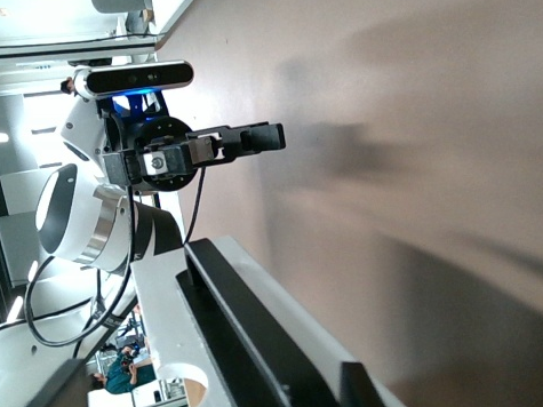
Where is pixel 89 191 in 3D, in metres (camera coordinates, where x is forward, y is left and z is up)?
(0.498, 0.210, 0.014)

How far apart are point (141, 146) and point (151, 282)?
185 millimetres

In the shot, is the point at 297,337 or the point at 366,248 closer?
the point at 297,337

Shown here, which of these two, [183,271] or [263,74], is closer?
[183,271]

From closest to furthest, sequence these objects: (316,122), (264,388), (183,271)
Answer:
(264,388) < (183,271) < (316,122)

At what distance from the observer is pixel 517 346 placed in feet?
0.881

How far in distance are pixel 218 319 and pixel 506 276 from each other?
0.173 meters

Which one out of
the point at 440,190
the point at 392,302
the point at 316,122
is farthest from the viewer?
the point at 316,122

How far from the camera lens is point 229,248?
271 millimetres

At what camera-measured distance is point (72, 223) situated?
1.594 ft

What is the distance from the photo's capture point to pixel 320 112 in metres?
0.442

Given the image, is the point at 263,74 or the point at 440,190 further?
the point at 263,74

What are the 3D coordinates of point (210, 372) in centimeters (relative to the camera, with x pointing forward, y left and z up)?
(18.6, 2.6, -7.2)

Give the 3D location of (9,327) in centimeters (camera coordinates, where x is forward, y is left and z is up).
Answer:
(55.5, 34.4, -16.3)

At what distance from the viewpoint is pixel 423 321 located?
13.78 inches

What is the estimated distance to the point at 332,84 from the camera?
41.2 cm

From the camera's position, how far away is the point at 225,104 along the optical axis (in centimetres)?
73.3

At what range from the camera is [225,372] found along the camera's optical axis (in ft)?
0.571

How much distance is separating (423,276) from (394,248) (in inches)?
1.43

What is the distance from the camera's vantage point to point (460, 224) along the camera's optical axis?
29.4 cm

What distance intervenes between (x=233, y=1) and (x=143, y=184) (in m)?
0.336

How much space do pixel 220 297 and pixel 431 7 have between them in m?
0.223

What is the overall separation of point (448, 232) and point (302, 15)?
0.260 metres
